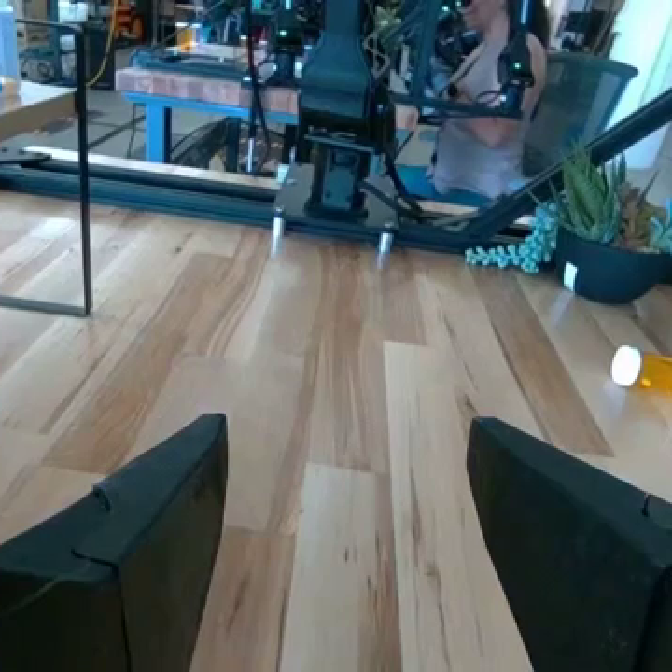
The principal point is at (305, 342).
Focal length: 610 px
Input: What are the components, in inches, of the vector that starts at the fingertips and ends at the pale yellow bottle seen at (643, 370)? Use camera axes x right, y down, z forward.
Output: [8.8, 0.1, 12.1]
